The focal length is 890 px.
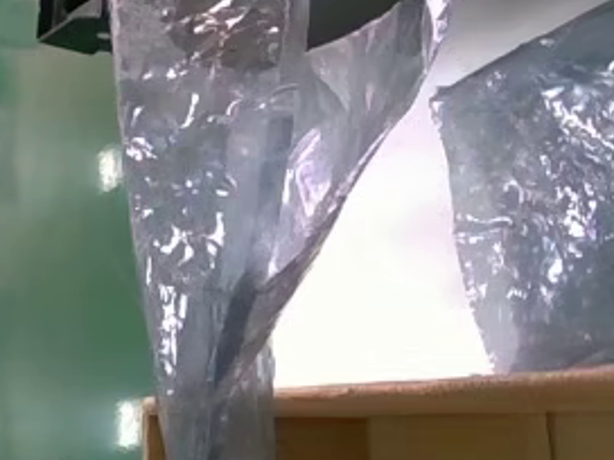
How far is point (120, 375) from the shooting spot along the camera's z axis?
229.0cm

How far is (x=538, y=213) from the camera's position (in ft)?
1.51

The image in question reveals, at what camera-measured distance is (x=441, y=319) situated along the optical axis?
521 millimetres

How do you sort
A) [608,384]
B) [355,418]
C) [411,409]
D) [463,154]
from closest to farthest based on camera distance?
[608,384] < [411,409] < [463,154] < [355,418]

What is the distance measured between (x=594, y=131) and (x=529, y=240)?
2.39 inches

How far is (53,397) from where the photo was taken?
253.7cm

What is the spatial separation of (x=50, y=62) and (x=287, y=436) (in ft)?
8.46

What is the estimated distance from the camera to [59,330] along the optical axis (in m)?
2.56

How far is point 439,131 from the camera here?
1.637 feet

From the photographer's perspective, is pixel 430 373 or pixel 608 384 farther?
pixel 430 373

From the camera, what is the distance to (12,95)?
3057 mm

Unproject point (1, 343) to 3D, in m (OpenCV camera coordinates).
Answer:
(-1.010, 0.382, 2.836)

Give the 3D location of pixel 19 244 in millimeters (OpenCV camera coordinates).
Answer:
(-950, 51, 2839)

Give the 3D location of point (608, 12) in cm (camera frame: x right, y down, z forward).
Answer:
(13.9, -10.3, 44.3)

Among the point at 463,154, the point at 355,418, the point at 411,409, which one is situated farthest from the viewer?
the point at 355,418

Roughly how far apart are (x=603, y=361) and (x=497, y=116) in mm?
129

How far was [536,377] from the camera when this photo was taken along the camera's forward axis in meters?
0.34

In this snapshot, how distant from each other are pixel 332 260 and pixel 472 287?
0.384 feet

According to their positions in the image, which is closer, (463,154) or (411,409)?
(411,409)

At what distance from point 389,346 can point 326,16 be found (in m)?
0.21

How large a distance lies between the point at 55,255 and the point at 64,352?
0.32m

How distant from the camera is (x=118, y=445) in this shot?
7.394 ft

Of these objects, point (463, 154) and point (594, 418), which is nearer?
point (594, 418)
